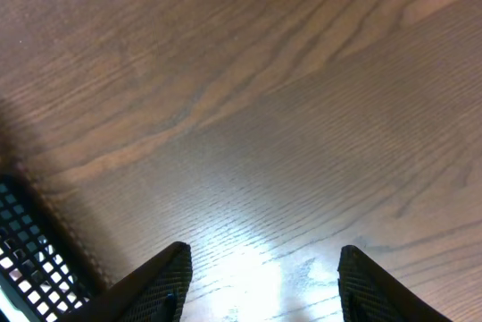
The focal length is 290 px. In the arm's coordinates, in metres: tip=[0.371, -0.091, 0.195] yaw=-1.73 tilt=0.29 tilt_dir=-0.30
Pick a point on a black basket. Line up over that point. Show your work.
Black basket: pixel (32, 260)
Where the gripper would land: (255, 165)
Gap right in the picture ≈ -0.201 m
Gap up in the picture ≈ -0.081 m
Picture right, in the arm's axes = (cos(yaw), sin(yaw)) = (cos(-1.73), sin(-1.73)) = (-0.159, -0.987)
Picture up, in the arm's axes = (-sin(yaw), cos(yaw)) = (0.987, -0.159)
Move = gap right * picture right + gap up * picture up = -0.201 * (-0.159, -0.987) + (-0.081) * (0.987, -0.159) = (-0.048, 0.211) m
Target = tip + move = (0.371, -0.091) + (-0.048, 0.211) = (0.323, 0.120) m
Length of the move = sqrt((-0.048)^2 + 0.211^2) = 0.216 m
Lined up before the move (within 0.02 m)? 0.216 >= 0.02, so no
